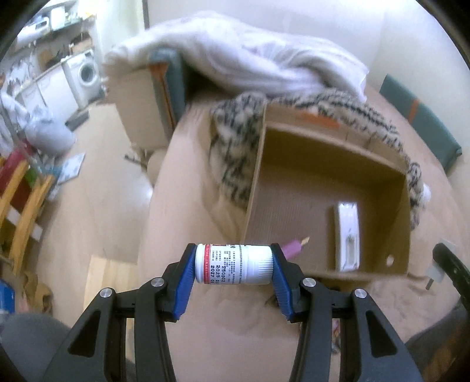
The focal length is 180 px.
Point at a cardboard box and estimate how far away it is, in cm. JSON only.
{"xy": [323, 164], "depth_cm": 28.9}
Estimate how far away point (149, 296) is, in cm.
6.3
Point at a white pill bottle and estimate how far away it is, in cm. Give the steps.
Position in the image: (233, 264)
Edge pixels: (233, 284), (234, 244)
Size in pixels = sqrt((234 - 233)**2 + (284 - 244)**2) = 40 px
True size ~ 2.4 cm
Distance = focal length * true size / size in pixels = 180 * 2.4 / 40 = 10.8 cm
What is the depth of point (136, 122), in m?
0.76
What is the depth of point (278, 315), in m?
0.23
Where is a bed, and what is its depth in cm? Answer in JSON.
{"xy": [188, 182], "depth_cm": 35.5}
